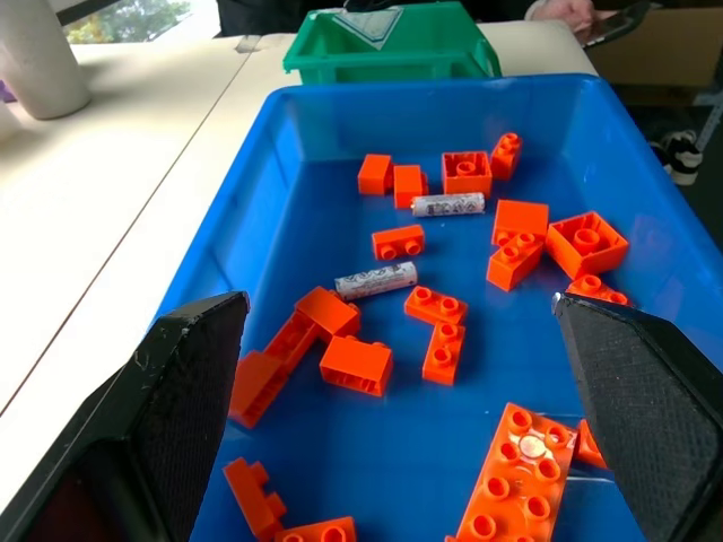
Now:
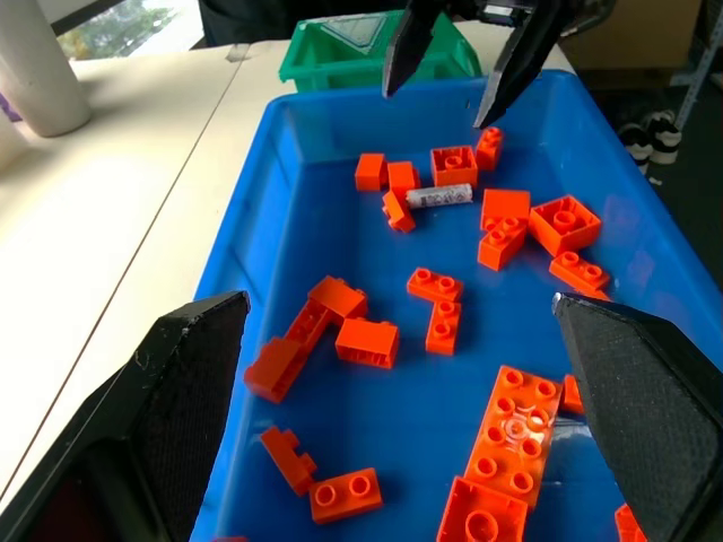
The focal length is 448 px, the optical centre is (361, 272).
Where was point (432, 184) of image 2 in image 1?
[441, 191]
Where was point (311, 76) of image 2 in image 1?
[317, 67]
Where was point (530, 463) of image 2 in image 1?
[536, 525]
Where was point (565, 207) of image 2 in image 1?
[588, 224]
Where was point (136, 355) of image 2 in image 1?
on the gripper
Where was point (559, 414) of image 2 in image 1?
[573, 467]
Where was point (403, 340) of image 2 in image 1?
[397, 365]
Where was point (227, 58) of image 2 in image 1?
[236, 48]
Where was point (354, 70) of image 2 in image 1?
[363, 63]
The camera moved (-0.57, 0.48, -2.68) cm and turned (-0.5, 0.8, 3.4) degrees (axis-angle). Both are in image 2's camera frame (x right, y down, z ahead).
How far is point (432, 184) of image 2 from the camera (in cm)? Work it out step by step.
Match in image 1: (441, 191)
Lens distortion: small
With the camera's turn undone = (441, 191) rotated by (0.5, -0.8, -3.4) degrees = (430, 183)
Parallax in x = 430 - 432 = -2 px, too small to triangulate
Depth by eye ≈ 31.9 cm
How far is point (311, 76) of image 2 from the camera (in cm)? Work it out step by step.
Match in image 1: (317, 67)
Lens distortion: small
With the camera's turn undone = (317, 67) rotated by (0.5, -0.8, -3.4) degrees = (298, 65)
Parallax in x = 298 - 311 = -13 px
Pixels from centre = 298 - 361 = -63 px
Depth = (focal length × move right - pixels from centre × move ahead) / parallax = (448 × (-0.57) - (-63) × (-2.68)) / (-13) = (-255.36 - 168.84) / (-13) = -424.2 / (-13) = 32.6 cm
